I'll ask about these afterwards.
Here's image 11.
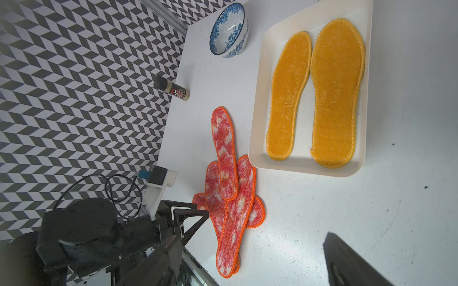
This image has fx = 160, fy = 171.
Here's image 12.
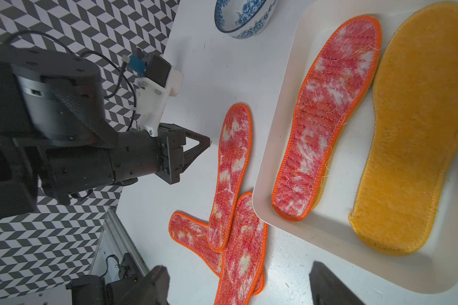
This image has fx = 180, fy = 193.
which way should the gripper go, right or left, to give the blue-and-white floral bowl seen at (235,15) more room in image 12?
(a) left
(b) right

a

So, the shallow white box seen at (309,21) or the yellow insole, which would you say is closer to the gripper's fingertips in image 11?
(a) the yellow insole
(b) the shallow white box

a

